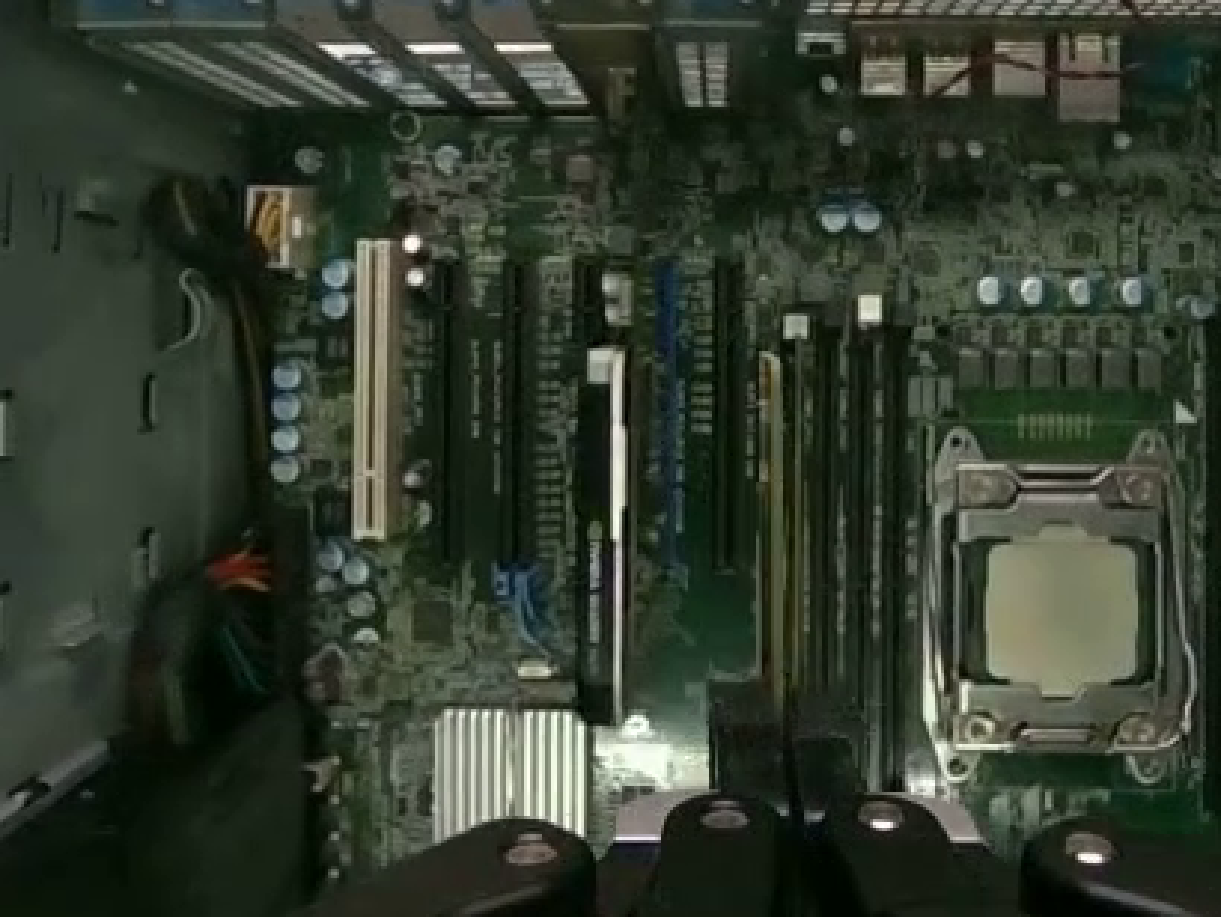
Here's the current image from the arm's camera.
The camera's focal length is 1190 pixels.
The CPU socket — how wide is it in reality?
Something like 7.3 cm.
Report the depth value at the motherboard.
The depth is 34.5 cm.
